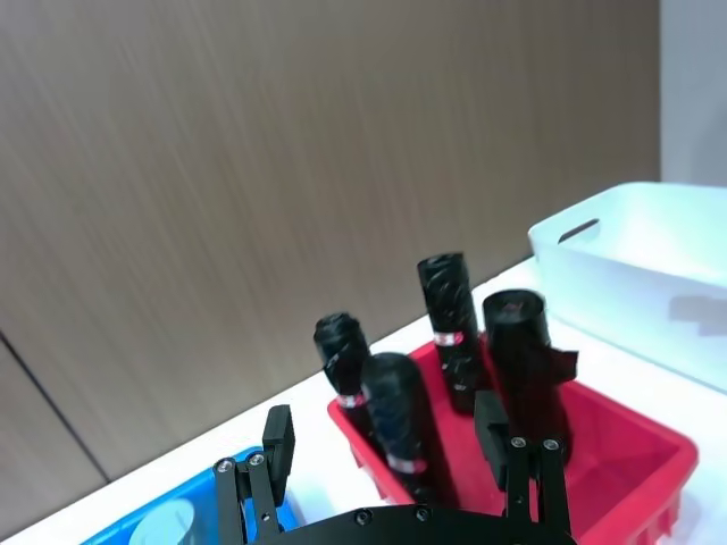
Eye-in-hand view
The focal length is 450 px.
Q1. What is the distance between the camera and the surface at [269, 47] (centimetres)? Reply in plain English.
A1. The depth is 48.0 centimeters.

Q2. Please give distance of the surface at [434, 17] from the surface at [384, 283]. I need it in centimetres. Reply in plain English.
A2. About 34.5 centimeters apart.

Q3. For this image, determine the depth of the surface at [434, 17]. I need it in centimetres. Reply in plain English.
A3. The depth is 55.6 centimeters.

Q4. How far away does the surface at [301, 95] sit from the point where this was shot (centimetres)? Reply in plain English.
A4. Looks like 50.7 centimeters.

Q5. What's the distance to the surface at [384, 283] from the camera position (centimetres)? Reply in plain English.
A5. Looks like 61.6 centimeters.

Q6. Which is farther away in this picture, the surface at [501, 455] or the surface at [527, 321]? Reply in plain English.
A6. Probably the surface at [527, 321].

